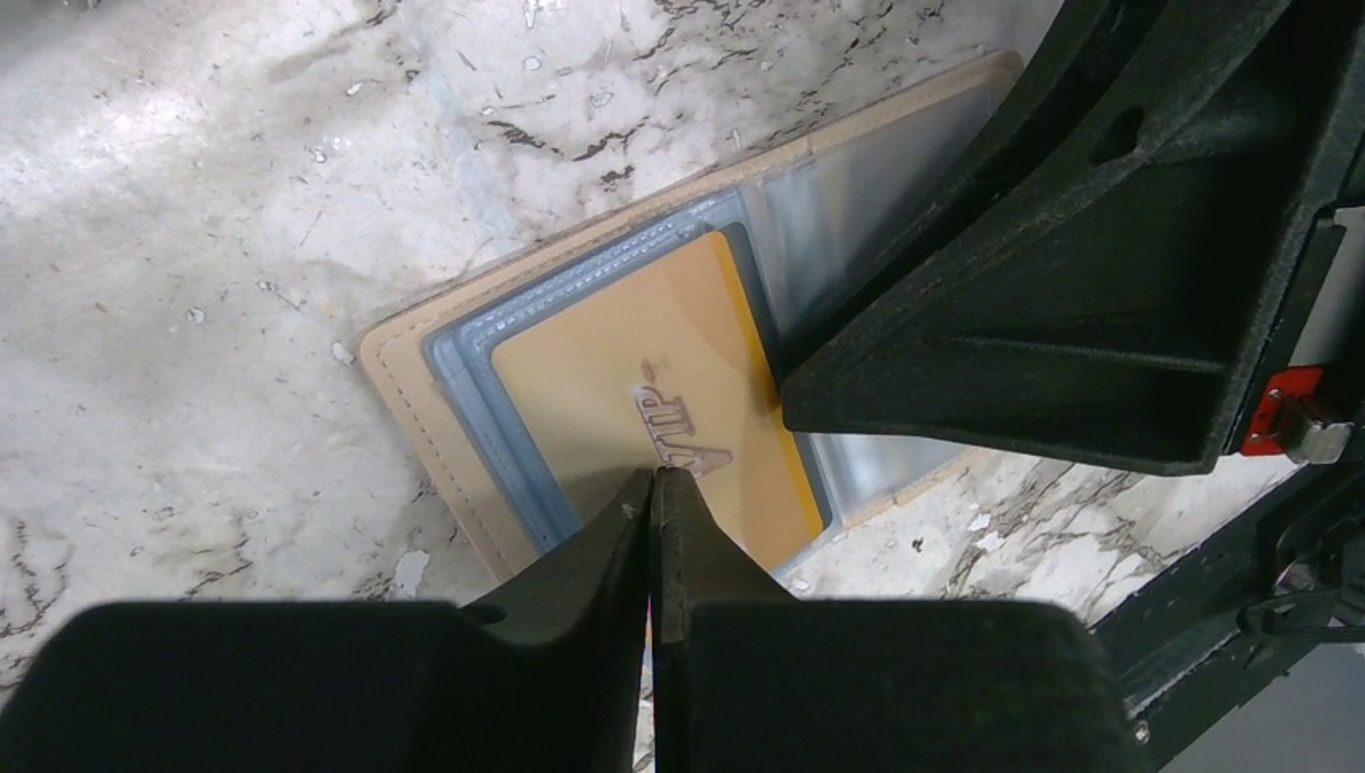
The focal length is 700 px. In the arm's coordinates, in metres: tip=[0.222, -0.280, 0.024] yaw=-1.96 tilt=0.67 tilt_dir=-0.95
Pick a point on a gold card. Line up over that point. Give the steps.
Gold card: at (638, 377)
Going straight down, the gripper lands at: (630, 454)
Gap right in the image: about -0.002 m
Gap up in the image: about 0.022 m
Image right, in the arm's axes = (cos(yaw), sin(yaw)) = (cos(-1.96), sin(-1.96)) = (-0.379, -0.925)
Image up, in the arm's axes = (-sin(yaw), cos(yaw)) = (0.925, -0.379)
Move = gap right * image right + gap up * image up = -0.002 * (-0.379, -0.925) + 0.022 * (0.925, -0.379) = (0.021, -0.006) m
Target = tip + move = (0.222, -0.280) + (0.021, -0.006) = (0.243, -0.286) m
Length of the move = sqrt(0.021^2 + (-0.006)^2) = 0.022 m
Lined up before moving (within 0.02 m)? 0.022 >= 0.02, so no
